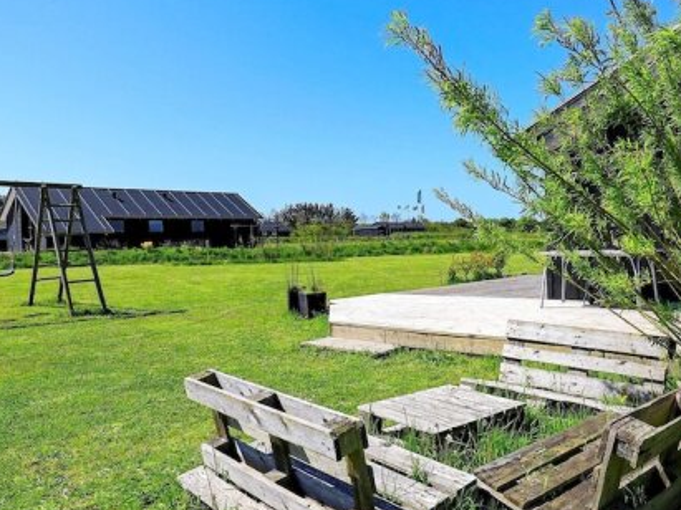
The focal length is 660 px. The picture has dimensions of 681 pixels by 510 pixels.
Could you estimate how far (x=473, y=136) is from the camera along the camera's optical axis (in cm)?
301

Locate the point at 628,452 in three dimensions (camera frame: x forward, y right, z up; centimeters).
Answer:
(225, 103, -71)

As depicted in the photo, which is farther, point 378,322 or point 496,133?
point 378,322

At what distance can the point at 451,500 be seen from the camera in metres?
2.83

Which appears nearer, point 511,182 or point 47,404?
point 511,182

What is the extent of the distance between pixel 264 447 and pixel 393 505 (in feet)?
2.99

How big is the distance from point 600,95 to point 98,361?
6312 mm

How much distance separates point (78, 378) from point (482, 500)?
201 inches

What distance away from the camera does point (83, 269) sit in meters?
23.3

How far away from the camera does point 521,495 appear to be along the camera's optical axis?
278 cm

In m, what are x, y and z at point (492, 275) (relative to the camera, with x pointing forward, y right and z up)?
(15.36, 3.61, -0.49)

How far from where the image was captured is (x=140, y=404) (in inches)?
222

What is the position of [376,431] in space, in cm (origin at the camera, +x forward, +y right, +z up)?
(412, 23, -111)

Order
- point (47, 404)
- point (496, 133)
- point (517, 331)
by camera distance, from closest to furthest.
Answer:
point (496, 133), point (517, 331), point (47, 404)

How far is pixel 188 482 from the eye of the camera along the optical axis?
3.50 meters

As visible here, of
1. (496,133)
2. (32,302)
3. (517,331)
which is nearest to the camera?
(496,133)

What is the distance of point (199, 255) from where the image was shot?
88.7 feet

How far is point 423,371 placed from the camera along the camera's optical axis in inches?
244

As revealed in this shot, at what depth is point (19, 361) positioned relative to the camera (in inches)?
312

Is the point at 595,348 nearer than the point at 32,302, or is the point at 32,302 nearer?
the point at 595,348

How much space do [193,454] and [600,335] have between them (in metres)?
2.72

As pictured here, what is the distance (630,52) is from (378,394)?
133 inches

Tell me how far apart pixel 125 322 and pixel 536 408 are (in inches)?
324
